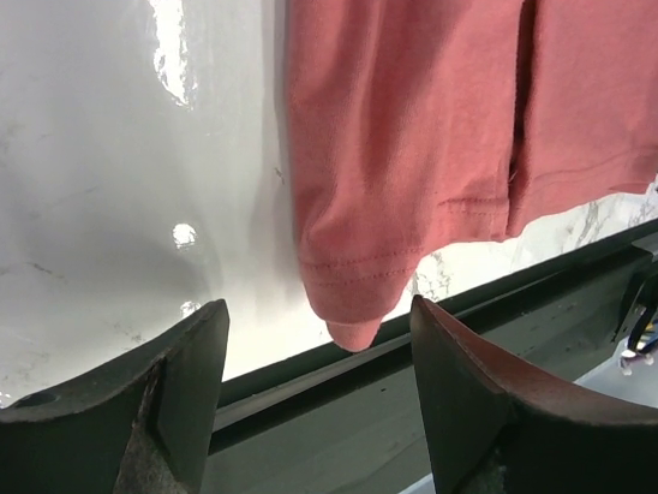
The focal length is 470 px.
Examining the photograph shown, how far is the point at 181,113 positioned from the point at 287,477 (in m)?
0.178

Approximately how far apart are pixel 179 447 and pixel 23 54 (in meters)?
0.090

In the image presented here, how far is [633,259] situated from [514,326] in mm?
147

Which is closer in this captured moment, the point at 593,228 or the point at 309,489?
the point at 309,489

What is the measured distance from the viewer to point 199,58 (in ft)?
0.391

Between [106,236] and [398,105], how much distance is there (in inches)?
3.55

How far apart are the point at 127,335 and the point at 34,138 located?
65 millimetres

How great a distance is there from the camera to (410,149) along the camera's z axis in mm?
145

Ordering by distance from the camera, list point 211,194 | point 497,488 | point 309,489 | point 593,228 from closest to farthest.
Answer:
point 497,488 → point 211,194 → point 309,489 → point 593,228

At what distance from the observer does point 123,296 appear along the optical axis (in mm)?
137

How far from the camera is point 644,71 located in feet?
0.765

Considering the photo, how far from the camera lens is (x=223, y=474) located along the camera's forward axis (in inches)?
7.76

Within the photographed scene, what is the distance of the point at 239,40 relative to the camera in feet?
0.402

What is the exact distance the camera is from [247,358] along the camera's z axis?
178 millimetres

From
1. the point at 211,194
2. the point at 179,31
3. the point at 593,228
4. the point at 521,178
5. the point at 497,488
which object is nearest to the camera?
the point at 497,488

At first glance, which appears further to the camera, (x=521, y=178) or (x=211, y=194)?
(x=521, y=178)

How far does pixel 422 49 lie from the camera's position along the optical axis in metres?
0.133

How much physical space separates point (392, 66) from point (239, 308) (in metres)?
0.093

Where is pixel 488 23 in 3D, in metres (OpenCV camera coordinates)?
(0.050, -0.071, 0.149)

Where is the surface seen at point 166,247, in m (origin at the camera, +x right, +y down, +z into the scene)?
(-0.048, 0.000, 0.138)

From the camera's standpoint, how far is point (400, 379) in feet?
0.804

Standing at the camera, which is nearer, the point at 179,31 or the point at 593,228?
the point at 179,31

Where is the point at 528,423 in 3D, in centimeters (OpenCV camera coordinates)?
(2.8, 2.5, 6.5)
